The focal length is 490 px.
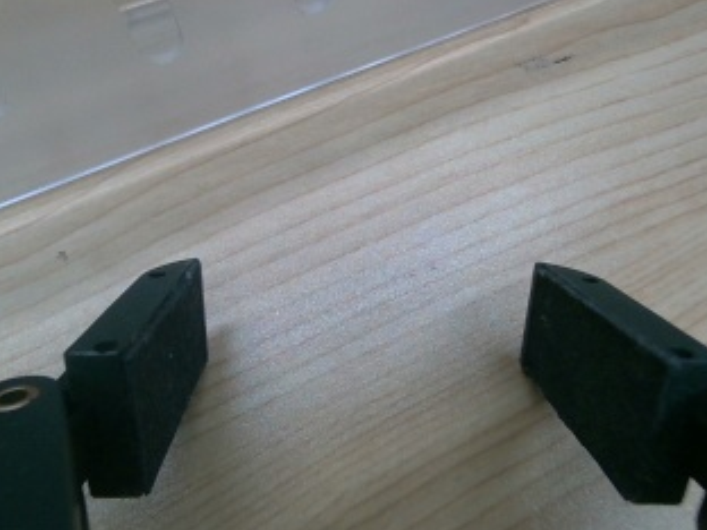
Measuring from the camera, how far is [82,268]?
4.39 inches

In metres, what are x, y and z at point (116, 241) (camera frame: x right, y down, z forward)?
(-0.058, -0.006, 0.115)

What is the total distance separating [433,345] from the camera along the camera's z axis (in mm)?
108

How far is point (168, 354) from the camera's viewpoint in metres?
0.07

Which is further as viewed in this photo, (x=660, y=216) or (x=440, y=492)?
(x=660, y=216)

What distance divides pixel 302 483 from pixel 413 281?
5.0cm

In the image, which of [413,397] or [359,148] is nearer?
[413,397]

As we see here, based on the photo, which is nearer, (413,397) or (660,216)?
(413,397)

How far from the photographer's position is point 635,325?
70 mm

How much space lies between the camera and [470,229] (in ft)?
0.41

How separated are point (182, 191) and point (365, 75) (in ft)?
0.22

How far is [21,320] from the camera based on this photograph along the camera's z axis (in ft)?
0.34

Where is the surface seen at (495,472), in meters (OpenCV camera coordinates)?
(0.027, 0.040, 0.096)

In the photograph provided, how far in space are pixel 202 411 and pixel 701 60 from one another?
0.18m

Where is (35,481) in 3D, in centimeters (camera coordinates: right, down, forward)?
(-3.1, 2.1, 4.5)

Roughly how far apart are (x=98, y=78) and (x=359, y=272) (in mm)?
73

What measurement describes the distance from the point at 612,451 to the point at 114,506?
0.08m

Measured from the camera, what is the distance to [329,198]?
0.13 m

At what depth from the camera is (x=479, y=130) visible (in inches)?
5.54

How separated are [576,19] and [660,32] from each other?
2.7 cm

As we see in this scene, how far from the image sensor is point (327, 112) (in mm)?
141
